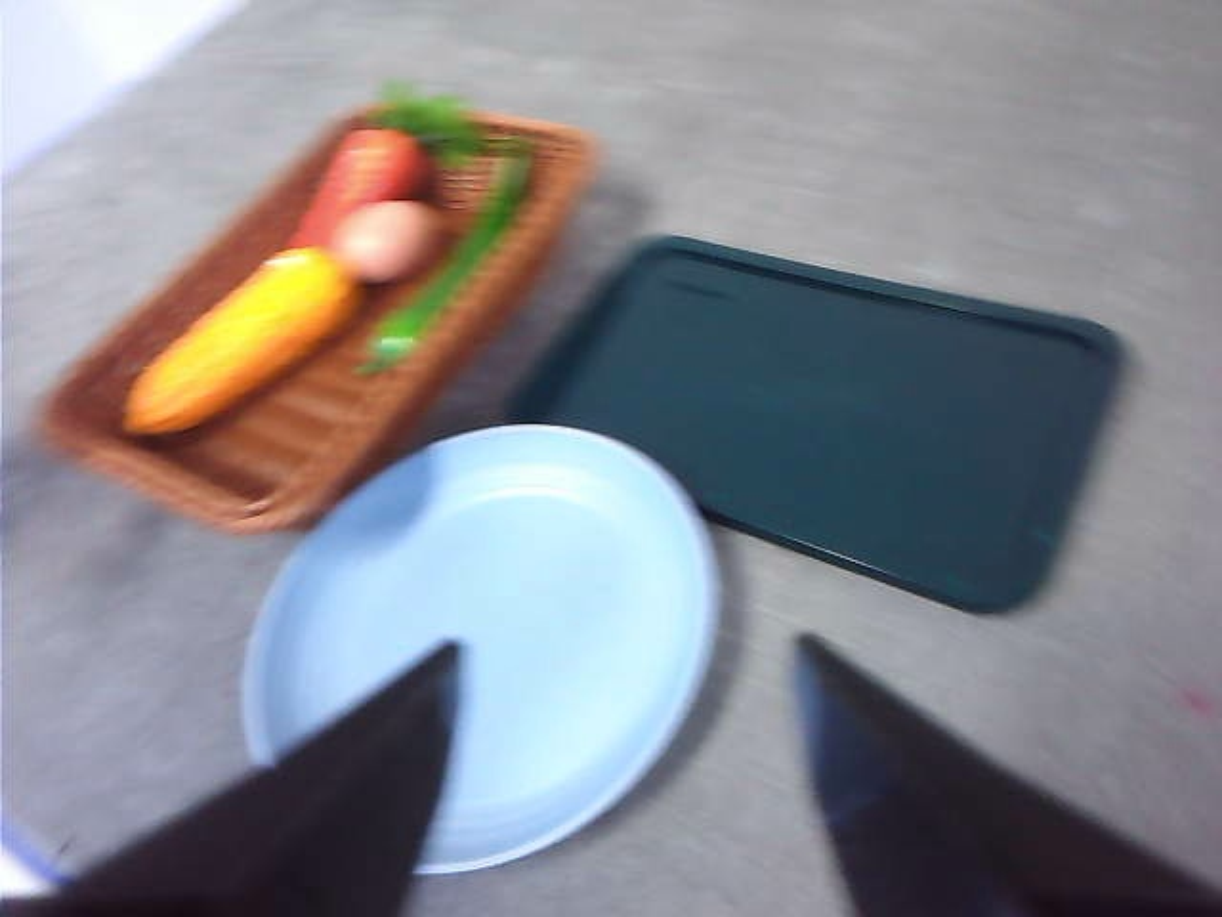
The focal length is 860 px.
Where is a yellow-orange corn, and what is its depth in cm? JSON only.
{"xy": [298, 297], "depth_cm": 47.2}
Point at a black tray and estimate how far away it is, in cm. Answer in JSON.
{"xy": [892, 430], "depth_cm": 39.1}
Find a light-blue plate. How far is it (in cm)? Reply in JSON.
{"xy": [545, 549], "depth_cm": 39.7}
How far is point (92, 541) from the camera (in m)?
0.461
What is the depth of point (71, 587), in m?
0.445
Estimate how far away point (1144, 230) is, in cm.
43.6
